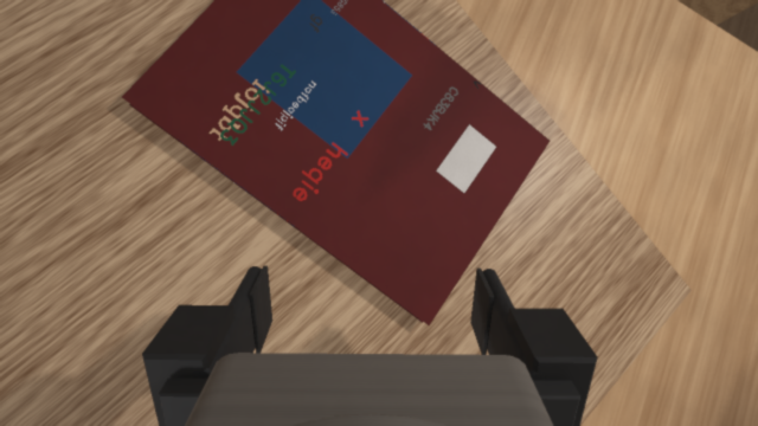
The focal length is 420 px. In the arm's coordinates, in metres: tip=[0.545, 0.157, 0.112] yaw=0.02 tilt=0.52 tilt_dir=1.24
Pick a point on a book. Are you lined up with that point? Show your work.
Book: at (347, 134)
Where the gripper would land: (350, 285)
Gap right in the picture ≈ -0.004 m
Gap up in the picture ≈ 0.075 m
Picture right, in the arm's axes = (cos(yaw), sin(yaw)) = (cos(0.02), sin(0.02)) = (1.000, 0.020)
Picture up, in the arm's axes = (-sin(yaw), cos(yaw)) = (-0.020, 1.000)
Move = gap right × picture right + gap up × picture up = -0.004 × (1.000, 0.020) + 0.075 × (-0.020, 1.000) = (-0.005, 0.075) m
Target = tip + move = (0.545, 0.157) + (-0.005, 0.075) = (0.540, 0.232) m
Length of the move = √((-0.005)² + 0.075²) = 0.075 m
Lined up (within 0.02 m)? 0.075 ≥ 0.02, so no
